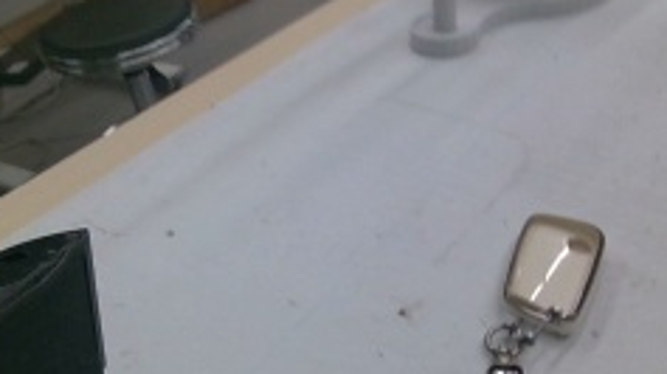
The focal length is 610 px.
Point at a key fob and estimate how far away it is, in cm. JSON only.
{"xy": [550, 271], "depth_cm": 30.4}
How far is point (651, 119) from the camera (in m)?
0.409
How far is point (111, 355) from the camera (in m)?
0.307
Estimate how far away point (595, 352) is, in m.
0.276
